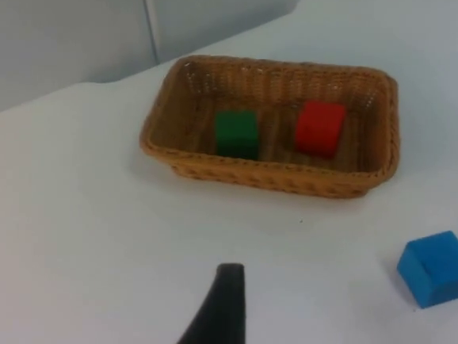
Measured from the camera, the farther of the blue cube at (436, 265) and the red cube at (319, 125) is the red cube.
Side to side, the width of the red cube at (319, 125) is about five centimetres.
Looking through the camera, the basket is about sixty-eight centimetres away.
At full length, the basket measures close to twenty-nine centimetres.
